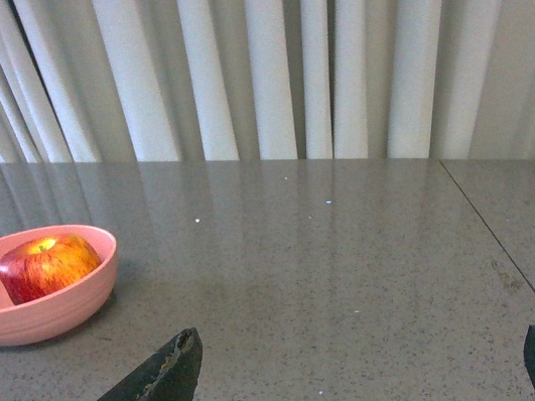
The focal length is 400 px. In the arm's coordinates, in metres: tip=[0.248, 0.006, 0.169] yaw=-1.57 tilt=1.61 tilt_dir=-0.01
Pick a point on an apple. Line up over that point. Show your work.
Apple: pixel (46, 264)
Spot straight below the gripper: below the picture
Error right in the picture ≈ -0.226 m
Error up in the picture ≈ 0.194 m
Picture right, in the arm's axes = (cos(yaw), sin(yaw)) = (cos(-1.57), sin(-1.57)) = (0.001, -1.000)
Picture up, in the arm's axes = (-sin(yaw), cos(yaw)) = (1.000, 0.001)
Move = error right × picture right + error up × picture up = -0.226 × (0.001, -1.000) + 0.194 × (1.000, 0.001) = (0.194, 0.226) m
New position = tip + move = (0.248, 0.006) + (0.194, 0.226) = (0.442, 0.232) m
Length of the move = √(0.194² + 0.226²) = 0.298 m
Lined up already (within 0.02 m)? 0.298 ≥ 0.02, so no
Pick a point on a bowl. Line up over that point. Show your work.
Bowl: pixel (39, 319)
Spot straight below the gripper: below the picture
Error right in the picture ≈ -0.213 m
Error up in the picture ≈ 0.151 m
Picture right, in the arm's axes = (cos(yaw), sin(yaw)) = (cos(-1.57), sin(-1.57)) = (0.001, -1.000)
Picture up, in the arm's axes = (-sin(yaw), cos(yaw)) = (1.000, 0.001)
Move = error right × picture right + error up × picture up = -0.213 × (0.001, -1.000) + 0.151 × (1.000, 0.001) = (0.151, 0.213) m
New position = tip + move = (0.248, 0.006) + (0.151, 0.213) = (0.399, 0.219) m
Length of the move = √(0.151² + 0.213²) = 0.261 m
Lined up already (within 0.02 m)? 0.261 ≥ 0.02, so no
